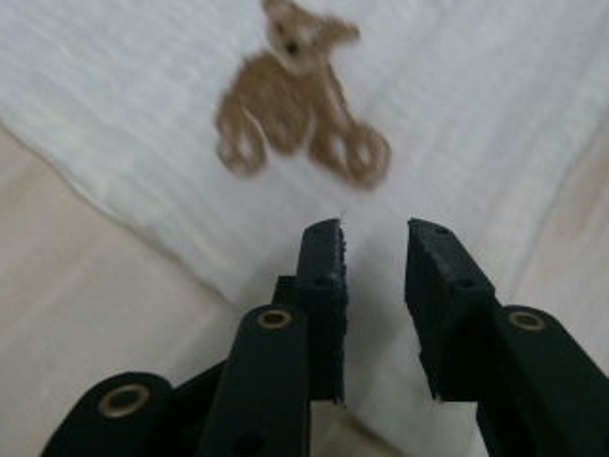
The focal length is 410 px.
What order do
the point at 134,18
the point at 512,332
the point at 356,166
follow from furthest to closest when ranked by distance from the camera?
the point at 134,18
the point at 356,166
the point at 512,332

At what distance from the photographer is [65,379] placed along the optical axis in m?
0.118

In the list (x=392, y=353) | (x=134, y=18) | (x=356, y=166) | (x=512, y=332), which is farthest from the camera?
(x=134, y=18)

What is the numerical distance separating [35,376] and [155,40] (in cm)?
11.9

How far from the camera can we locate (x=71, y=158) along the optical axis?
142mm

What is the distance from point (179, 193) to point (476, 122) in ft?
0.347

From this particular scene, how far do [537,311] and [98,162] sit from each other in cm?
13.5

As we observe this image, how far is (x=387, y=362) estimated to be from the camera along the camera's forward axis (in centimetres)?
11.7

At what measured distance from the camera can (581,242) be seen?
0.418 feet

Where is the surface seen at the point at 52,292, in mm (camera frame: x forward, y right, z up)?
(127, -73, -19)

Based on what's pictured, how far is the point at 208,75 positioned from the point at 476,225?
0.109 m

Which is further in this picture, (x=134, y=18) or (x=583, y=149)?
(x=134, y=18)

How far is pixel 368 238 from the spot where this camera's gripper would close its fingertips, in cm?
1.8

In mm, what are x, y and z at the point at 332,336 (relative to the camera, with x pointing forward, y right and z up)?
(77, 5, -20)

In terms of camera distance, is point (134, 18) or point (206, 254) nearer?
point (206, 254)

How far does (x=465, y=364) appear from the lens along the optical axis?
0.247ft

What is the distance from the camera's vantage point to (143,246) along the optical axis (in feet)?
0.429

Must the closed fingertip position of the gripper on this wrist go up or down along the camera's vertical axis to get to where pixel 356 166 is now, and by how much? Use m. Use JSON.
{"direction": "up", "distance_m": 0.028}

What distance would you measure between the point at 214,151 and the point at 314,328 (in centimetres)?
8.6

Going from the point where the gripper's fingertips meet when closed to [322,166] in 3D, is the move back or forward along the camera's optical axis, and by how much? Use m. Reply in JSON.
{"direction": "forward", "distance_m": 0.027}

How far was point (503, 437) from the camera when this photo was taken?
64mm

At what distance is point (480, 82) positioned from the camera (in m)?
0.151

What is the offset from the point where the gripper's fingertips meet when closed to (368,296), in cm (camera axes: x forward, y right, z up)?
(1.1, 0.0, -1.3)

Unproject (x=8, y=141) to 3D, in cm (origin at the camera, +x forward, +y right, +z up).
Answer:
(14.5, -9.8, 2.9)

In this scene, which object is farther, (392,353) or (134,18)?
(134,18)

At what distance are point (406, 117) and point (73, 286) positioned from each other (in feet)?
0.395

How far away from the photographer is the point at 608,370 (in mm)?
114
